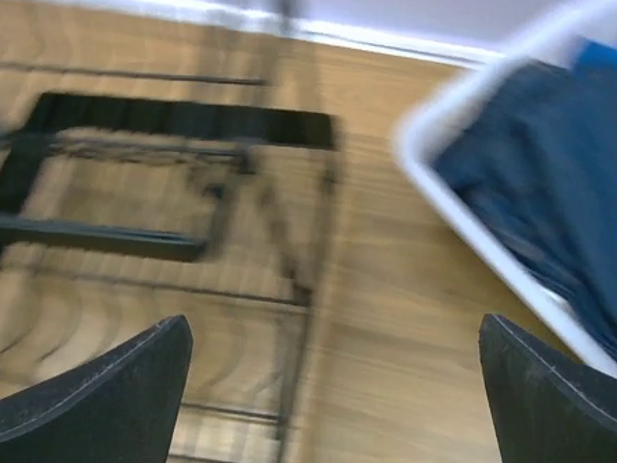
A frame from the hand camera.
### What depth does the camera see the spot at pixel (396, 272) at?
462 millimetres

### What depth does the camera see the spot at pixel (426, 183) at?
379 millimetres

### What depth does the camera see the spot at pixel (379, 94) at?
553 millimetres

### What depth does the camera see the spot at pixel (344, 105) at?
552 millimetres

